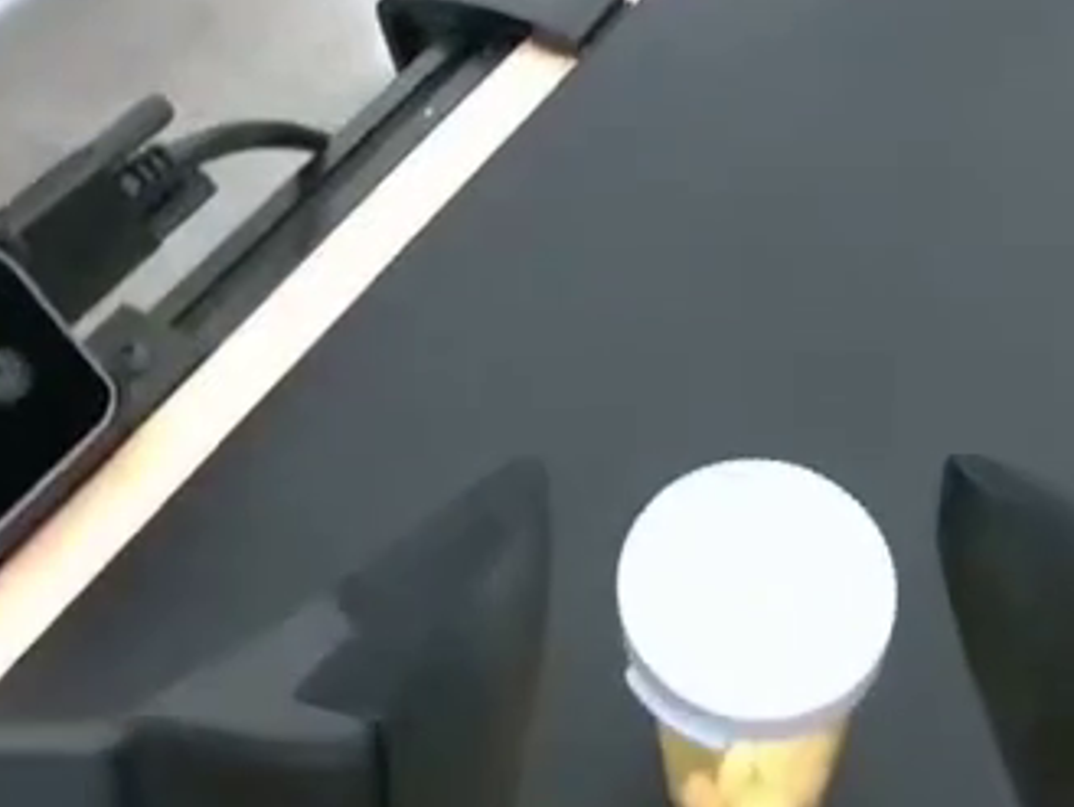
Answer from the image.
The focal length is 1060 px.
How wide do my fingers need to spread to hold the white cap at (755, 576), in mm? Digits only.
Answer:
26
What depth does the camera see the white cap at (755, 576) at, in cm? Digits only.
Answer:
10.0
